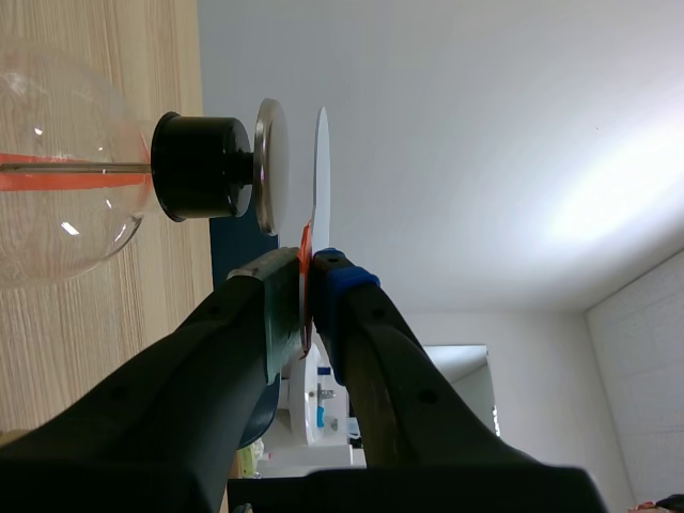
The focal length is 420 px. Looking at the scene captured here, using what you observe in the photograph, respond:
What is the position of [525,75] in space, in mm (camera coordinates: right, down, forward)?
(504, -509, 1178)

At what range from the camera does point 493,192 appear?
165.5 centimetres

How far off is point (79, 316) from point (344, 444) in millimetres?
2260

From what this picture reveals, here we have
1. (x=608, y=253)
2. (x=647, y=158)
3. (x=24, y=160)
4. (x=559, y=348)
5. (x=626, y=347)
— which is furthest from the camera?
(x=559, y=348)

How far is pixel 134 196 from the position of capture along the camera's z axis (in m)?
0.148

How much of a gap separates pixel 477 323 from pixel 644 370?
947 millimetres

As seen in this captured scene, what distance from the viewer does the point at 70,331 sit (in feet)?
0.884

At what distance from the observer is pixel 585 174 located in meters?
1.553

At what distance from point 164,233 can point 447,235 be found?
5.436ft

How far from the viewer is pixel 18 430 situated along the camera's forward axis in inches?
8.84

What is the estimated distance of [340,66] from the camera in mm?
1151

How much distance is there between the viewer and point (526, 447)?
97.23 inches

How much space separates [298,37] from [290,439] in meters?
1.983

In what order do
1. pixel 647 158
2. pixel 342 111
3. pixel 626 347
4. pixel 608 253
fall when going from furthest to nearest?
pixel 626 347, pixel 608 253, pixel 647 158, pixel 342 111

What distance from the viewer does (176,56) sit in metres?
0.448

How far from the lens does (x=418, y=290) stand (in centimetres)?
248.0

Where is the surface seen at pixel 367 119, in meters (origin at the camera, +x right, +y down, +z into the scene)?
(0.060, -0.426, 1.322)

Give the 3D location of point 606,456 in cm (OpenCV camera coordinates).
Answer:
(152.3, 119.8, 242.7)

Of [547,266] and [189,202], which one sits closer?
[189,202]

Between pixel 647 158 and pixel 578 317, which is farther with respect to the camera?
pixel 578 317

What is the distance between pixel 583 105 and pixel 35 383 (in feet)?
4.827

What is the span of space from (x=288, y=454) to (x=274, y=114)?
7.823 feet

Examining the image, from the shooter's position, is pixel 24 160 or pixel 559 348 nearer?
pixel 24 160
